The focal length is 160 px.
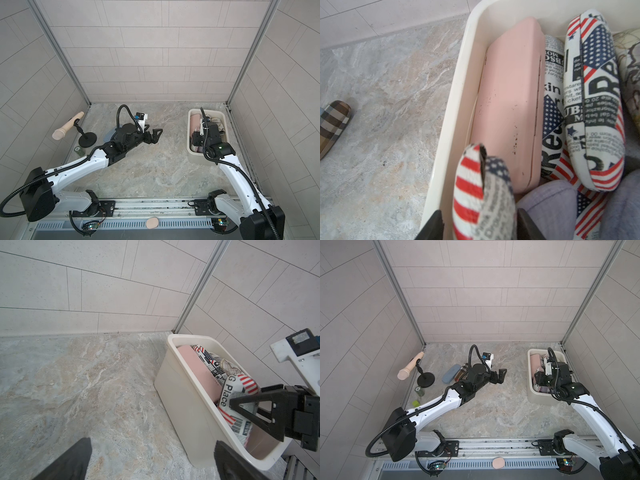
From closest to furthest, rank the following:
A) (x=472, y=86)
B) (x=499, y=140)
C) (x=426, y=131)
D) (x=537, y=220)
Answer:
(x=537, y=220), (x=499, y=140), (x=472, y=86), (x=426, y=131)

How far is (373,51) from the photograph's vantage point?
1.687 feet

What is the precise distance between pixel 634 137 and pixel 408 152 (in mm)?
367

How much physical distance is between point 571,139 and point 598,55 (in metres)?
0.07

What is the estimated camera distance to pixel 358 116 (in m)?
0.42

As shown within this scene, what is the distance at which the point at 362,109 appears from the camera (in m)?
0.43

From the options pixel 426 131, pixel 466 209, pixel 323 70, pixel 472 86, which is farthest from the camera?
pixel 323 70

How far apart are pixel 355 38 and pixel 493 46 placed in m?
0.58

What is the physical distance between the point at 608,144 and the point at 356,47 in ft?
2.38

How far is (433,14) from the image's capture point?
1.556ft

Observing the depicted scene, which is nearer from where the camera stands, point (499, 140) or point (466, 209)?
point (466, 209)

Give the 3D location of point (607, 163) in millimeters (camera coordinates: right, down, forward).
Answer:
(86, 28, 105)

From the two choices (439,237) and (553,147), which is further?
(553,147)

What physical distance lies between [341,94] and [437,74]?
1.068 ft

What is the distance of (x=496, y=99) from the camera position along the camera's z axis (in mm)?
155

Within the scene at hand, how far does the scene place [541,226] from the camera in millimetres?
105

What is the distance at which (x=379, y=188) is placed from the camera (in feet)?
1.08

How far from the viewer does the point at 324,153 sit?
390mm

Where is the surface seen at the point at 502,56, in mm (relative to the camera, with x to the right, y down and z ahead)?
(24, -63, 172)

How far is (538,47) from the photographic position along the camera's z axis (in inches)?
6.13

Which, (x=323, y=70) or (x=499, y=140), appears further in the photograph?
(x=323, y=70)

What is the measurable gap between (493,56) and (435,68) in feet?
0.91

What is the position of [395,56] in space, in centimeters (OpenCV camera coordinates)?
(-25.7, -17.9, 47.7)
